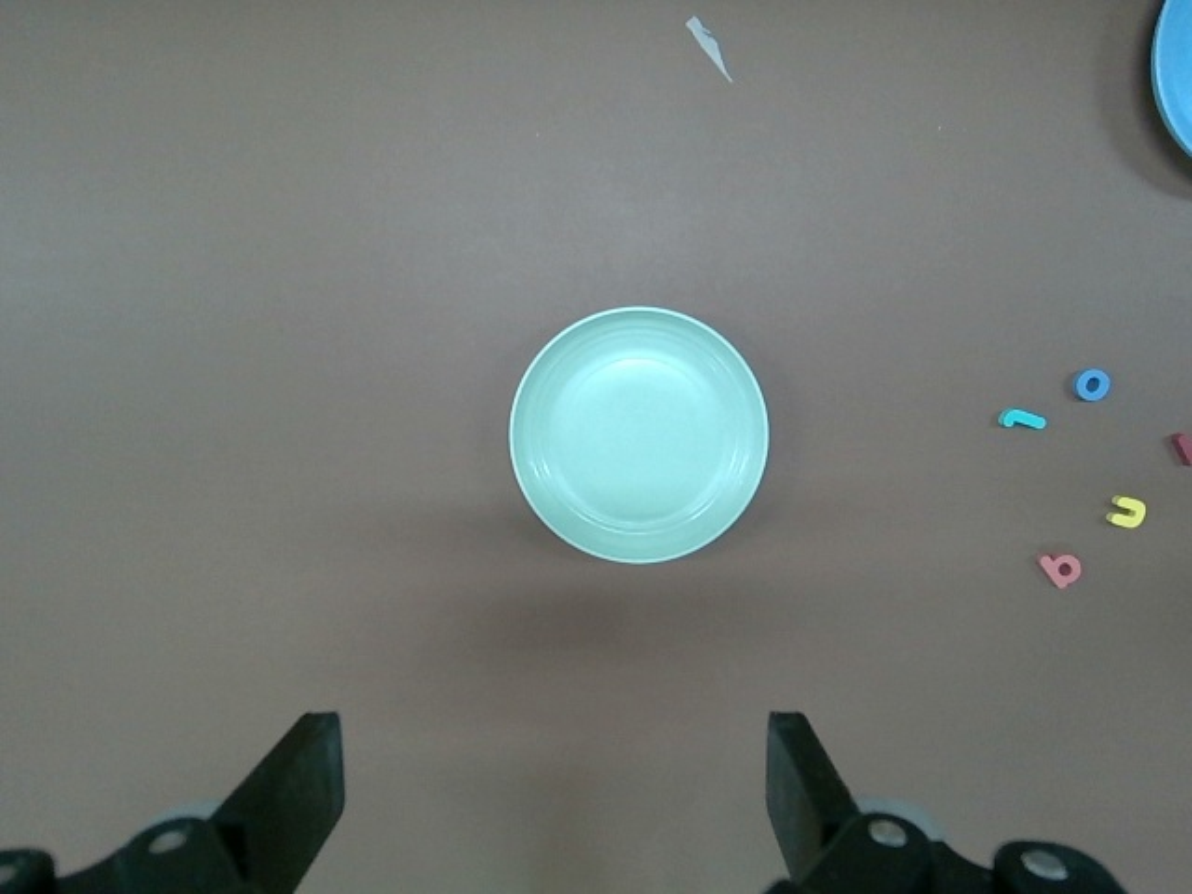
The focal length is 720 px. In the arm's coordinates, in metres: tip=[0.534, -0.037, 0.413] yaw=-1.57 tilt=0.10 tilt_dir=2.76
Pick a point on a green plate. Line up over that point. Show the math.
Green plate: pixel (639, 429)
Spot straight below the gripper: (607, 440)
Offset right in the picture ≈ 0.025 m
Offset up in the picture ≈ 0.008 m
Picture right, in the arm's axes = (cos(yaw), sin(yaw)) = (cos(-1.57), sin(-1.57)) = (0.001, -1.000)
Picture up, in the arm's axes = (-sin(yaw), cos(yaw)) = (1.000, 0.001)
Move = offset right × picture right + offset up × picture up = 0.025 × (0.001, -1.000) + 0.008 × (1.000, 0.001) = (0.008, -0.025) m
Target = tip + move = (0.534, -0.037) + (0.008, -0.025) = (0.542, -0.062) m
Length of the move = √(0.008² + (-0.025)²) = 0.026 m
Lined up before the move (within 0.02 m)? 0.026 ≥ 0.02, so no
